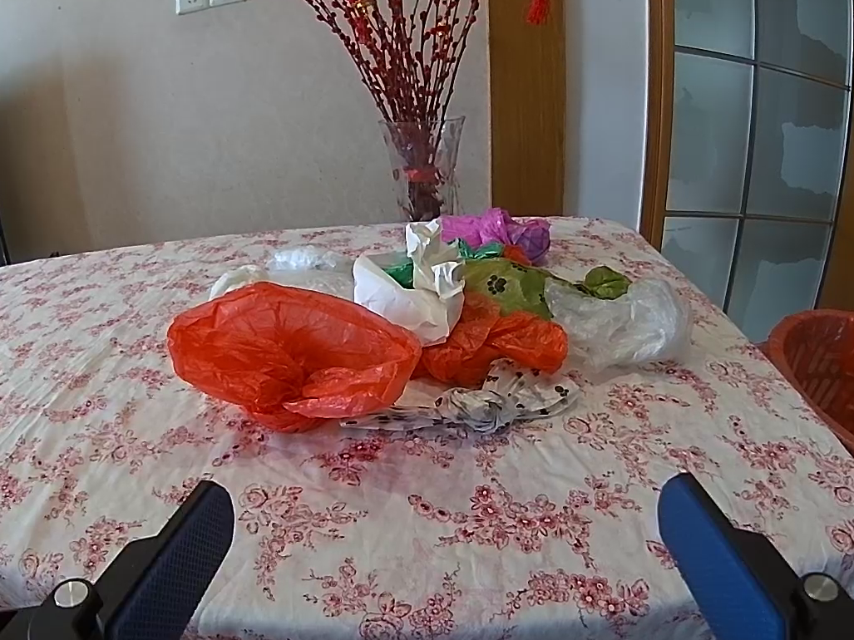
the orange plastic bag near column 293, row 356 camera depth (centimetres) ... 31.0
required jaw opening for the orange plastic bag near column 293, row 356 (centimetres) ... 8.7
